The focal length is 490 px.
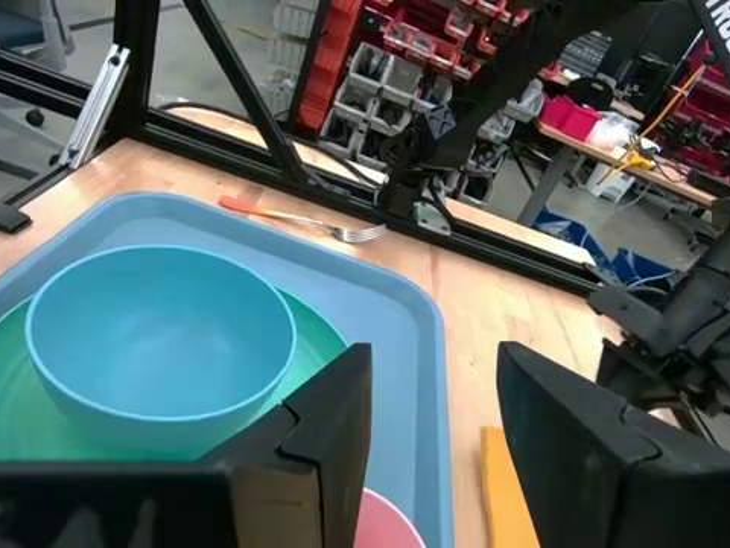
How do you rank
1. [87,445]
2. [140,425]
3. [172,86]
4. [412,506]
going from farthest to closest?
[172,86] > [412,506] > [87,445] > [140,425]

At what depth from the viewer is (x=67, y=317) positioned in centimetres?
29.9

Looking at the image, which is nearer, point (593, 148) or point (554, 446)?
point (554, 446)

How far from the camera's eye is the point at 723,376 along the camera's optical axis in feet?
1.041

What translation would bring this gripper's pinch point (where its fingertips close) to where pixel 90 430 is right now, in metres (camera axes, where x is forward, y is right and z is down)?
(0.146, -0.155, 0.060)

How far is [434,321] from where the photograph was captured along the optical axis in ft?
1.624

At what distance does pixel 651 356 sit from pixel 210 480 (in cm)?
37.3

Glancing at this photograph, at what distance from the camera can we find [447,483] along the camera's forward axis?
35.0cm

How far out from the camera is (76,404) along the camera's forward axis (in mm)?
241

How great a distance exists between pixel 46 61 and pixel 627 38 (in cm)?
380.3

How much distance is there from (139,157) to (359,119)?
1.783 m

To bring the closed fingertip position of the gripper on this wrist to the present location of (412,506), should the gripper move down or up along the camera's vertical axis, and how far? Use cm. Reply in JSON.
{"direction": "down", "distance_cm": 14.6}

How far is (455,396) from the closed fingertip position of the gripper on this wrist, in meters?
0.368

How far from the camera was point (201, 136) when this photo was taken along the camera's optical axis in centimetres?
66.9

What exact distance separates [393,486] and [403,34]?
2.139 m

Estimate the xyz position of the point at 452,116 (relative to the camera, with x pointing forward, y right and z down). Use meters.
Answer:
(0.584, 0.105, -0.188)

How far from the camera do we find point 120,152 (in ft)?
1.965

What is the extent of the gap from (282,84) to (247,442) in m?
3.034

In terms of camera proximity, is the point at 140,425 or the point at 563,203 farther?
the point at 563,203

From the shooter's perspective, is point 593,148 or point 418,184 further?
point 593,148

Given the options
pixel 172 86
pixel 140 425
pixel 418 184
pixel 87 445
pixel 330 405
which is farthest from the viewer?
pixel 172 86

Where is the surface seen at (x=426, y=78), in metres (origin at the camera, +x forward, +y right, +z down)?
(2.137, 0.270, -0.851)

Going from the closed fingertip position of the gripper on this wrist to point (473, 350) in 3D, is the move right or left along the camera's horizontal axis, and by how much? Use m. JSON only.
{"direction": "right", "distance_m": 0.102}

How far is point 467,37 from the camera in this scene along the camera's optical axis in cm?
201.6

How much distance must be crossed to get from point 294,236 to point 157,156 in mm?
224

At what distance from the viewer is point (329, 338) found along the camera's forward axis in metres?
0.401

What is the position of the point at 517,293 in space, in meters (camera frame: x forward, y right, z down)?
(0.659, 0.207, 0.026)
